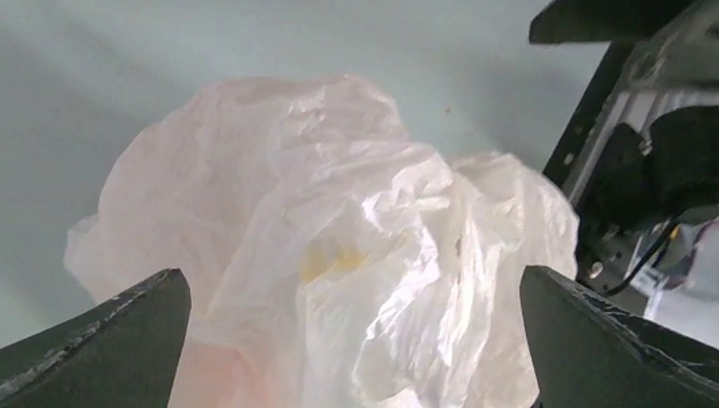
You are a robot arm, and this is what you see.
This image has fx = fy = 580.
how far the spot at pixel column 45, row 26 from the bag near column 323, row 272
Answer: 0.342 meters
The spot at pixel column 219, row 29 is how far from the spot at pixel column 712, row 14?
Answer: 0.374 meters
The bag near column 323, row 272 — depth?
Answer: 0.221 meters
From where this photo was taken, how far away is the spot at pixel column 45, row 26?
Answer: 0.430 meters
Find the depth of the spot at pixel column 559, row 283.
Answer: 0.126 meters
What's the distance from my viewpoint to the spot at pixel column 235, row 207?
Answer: 0.251 meters
